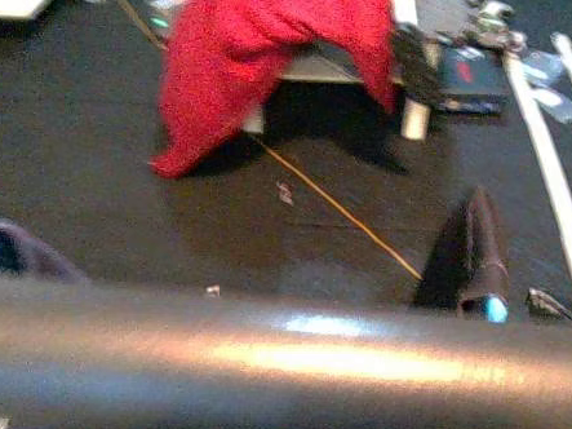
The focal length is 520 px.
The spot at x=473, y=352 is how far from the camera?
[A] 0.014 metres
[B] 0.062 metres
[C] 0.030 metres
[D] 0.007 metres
B
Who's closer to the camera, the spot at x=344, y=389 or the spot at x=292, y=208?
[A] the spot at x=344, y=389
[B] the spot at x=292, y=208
A
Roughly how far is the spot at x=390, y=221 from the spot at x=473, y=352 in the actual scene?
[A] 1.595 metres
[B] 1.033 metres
B
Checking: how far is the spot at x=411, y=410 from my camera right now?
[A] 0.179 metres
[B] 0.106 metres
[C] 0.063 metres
C
